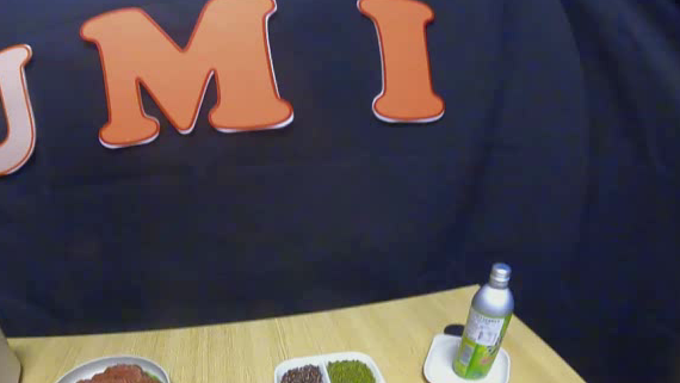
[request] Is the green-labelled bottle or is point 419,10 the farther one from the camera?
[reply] point 419,10
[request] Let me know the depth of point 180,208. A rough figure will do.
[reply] 0.70 m
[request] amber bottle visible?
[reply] no
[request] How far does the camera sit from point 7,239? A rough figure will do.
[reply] 0.63 m
